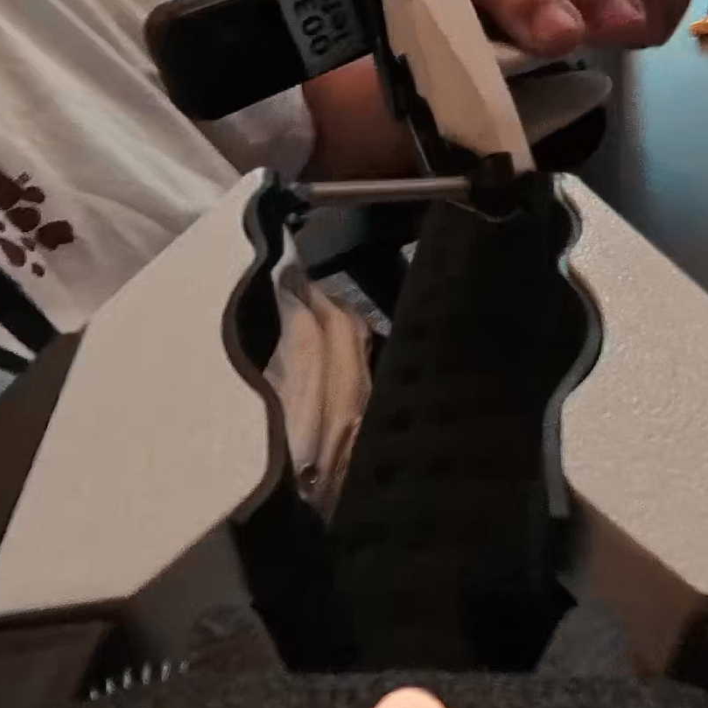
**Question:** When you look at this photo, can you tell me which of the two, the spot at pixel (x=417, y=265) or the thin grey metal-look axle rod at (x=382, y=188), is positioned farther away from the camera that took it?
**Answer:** spot at pixel (x=417, y=265)

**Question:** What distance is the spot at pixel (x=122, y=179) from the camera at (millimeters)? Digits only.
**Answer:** 355

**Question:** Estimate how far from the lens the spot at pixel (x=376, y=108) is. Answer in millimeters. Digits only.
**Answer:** 452

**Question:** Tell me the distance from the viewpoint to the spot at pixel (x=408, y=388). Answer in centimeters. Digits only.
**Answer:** 27.6

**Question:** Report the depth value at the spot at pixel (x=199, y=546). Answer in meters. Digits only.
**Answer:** 0.072

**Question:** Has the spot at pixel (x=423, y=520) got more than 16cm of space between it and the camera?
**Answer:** Yes.

